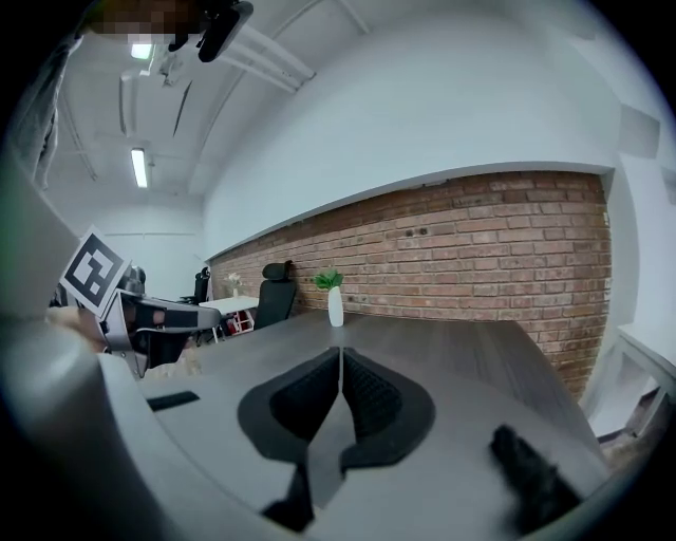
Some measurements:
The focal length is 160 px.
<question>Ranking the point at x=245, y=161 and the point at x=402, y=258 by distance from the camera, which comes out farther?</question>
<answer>The point at x=245, y=161 is farther.</answer>
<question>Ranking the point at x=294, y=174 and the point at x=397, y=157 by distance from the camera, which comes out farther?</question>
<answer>The point at x=294, y=174 is farther.</answer>
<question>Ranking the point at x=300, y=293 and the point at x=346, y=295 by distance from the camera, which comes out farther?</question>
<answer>The point at x=300, y=293 is farther.</answer>
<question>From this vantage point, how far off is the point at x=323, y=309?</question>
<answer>Around 1152 mm.</answer>
